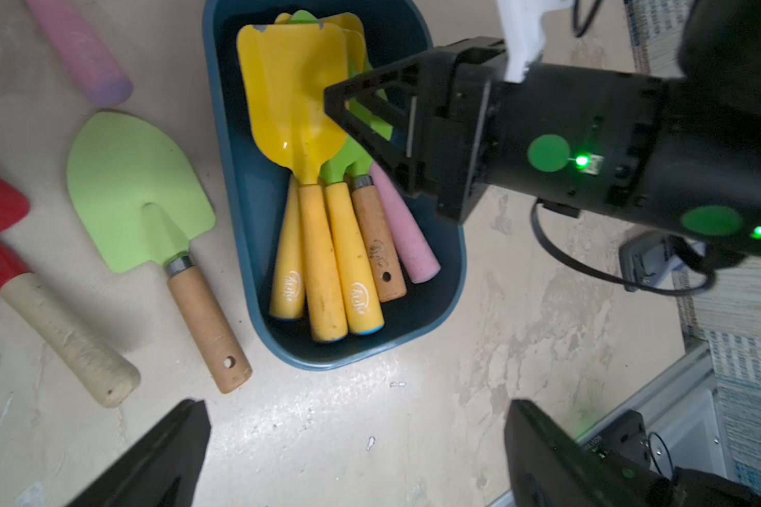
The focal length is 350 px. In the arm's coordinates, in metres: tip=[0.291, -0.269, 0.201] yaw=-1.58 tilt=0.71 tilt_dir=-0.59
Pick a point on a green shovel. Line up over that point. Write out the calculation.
Green shovel: pixel (137, 190)
Going straight down, the gripper lands at: (271, 336)
Error right in the image ~ -0.079 m
Error up in the image ~ 0.084 m
Image right, in the arm's axes = (cos(yaw), sin(yaw)) = (cos(-1.58), sin(-1.58)) = (-0.009, -1.000)
Image up, in the arm's axes = (-sin(yaw), cos(yaw)) = (1.000, -0.009)
Move = error right * image right + error up * image up = -0.079 * (-0.009, -1.000) + 0.084 * (1.000, -0.009) = (0.085, 0.078) m
Goal = tip + move = (0.291, -0.269) + (0.085, 0.078) = (0.376, -0.191) m
Length of the move = sqrt(0.085**2 + 0.078**2) = 0.115 m
Already lined up (within 0.02 m)? 0.115 >= 0.02, so no
